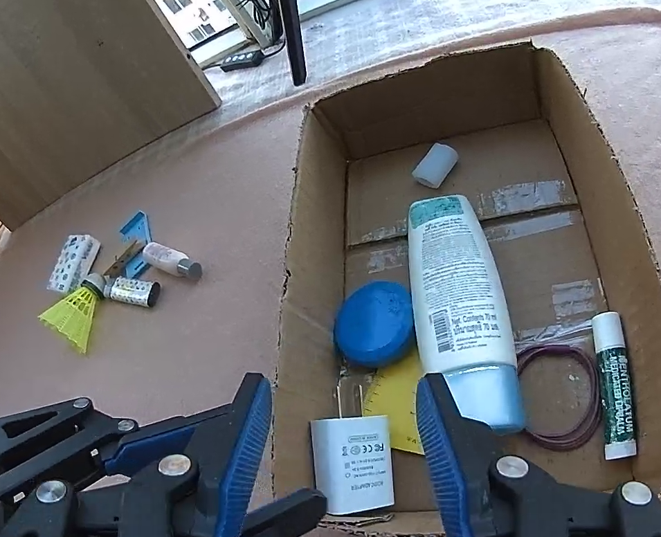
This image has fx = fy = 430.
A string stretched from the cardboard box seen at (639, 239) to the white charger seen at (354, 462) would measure 16 cm.
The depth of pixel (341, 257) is 28 cm.
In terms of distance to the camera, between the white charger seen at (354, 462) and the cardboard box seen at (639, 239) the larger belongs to the white charger.
